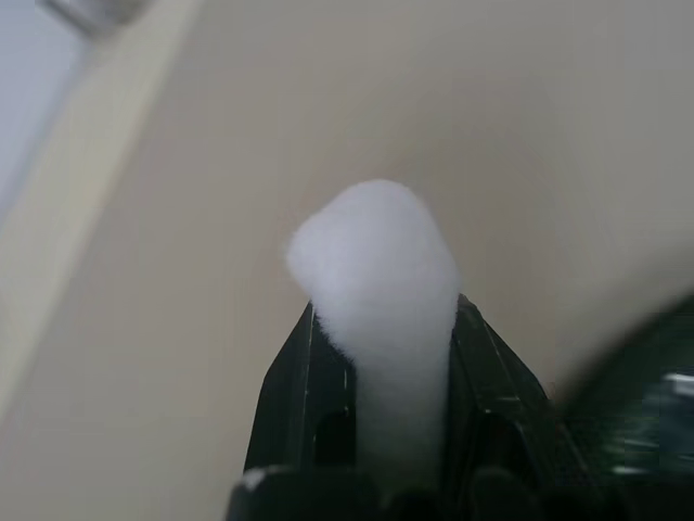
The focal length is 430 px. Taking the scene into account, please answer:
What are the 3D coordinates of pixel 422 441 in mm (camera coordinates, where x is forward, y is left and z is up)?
(66, -12, -27)

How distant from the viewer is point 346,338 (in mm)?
66

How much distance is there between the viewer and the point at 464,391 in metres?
0.062

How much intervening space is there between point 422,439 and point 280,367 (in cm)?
2.4

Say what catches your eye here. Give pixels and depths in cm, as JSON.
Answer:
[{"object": "pompom", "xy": [375, 283], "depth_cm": 6.6}]

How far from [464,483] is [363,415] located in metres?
0.017

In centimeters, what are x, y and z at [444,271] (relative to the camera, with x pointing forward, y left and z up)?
(7.1, -1.6, -0.1)

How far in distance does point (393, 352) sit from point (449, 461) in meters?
0.018

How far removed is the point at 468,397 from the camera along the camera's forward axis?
0.061m

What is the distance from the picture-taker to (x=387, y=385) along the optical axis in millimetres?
66

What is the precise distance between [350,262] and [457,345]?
21mm

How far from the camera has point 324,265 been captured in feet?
0.222

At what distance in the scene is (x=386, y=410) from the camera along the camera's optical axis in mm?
66

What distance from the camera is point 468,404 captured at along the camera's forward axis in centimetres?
6.1

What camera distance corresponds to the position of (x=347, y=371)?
0.063m
